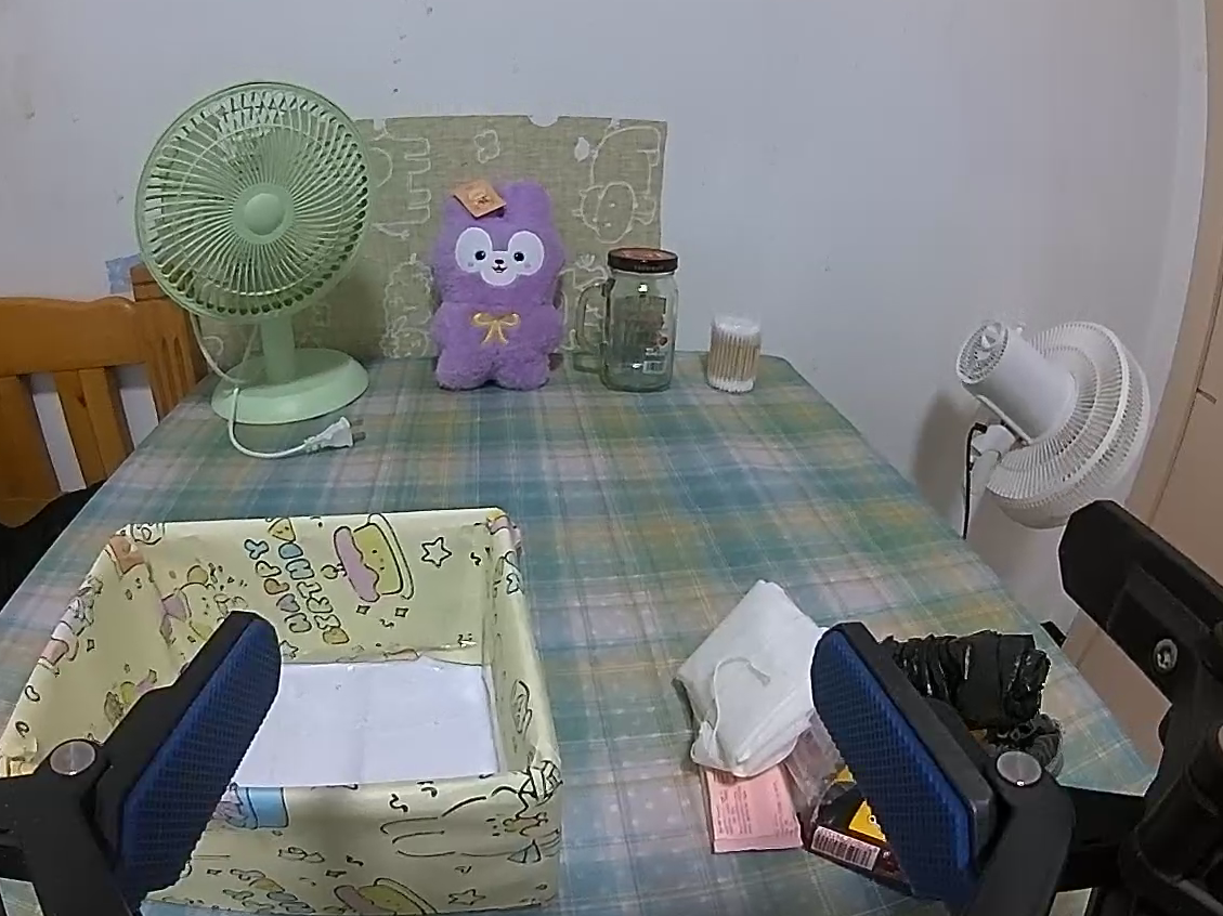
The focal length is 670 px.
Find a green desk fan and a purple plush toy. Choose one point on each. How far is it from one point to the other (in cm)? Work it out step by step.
Green desk fan: at (250, 218), depth: about 48.9 cm
Purple plush toy: at (496, 266), depth: about 66.0 cm
Gap across the image: about 19.2 cm
Depth gap = 66.0 - 48.9 = 17.1 cm
Total distance = sqrt(gap across the image^2 + depth gap^2) = sqrt(19.2^2 + 17.1^2) = 25.7 cm
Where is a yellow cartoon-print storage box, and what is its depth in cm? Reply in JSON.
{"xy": [352, 584], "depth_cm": 30.5}
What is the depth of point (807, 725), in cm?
24.3
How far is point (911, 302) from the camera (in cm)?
79.7
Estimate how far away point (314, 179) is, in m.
0.518
